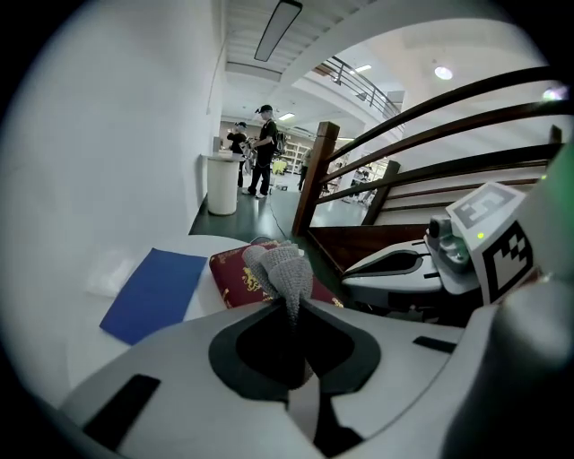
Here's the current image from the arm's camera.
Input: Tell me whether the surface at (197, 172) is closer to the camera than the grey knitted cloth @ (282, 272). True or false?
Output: false
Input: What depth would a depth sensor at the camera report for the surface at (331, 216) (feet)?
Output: around 8.9 feet
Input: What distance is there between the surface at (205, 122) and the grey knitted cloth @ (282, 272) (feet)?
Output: around 7.5 feet
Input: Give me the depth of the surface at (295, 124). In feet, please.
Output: around 14.7 feet
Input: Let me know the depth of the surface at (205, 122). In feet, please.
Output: around 4.5 feet
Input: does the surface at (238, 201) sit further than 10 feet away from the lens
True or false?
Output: false
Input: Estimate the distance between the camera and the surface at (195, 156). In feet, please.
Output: around 4.0 feet
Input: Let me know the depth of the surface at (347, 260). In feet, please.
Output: around 3.7 feet
